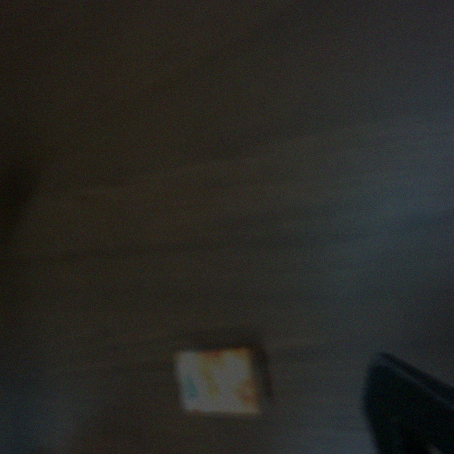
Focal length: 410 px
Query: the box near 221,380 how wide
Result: approximately 7.9 cm
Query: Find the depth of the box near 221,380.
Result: approximately 34.6 cm
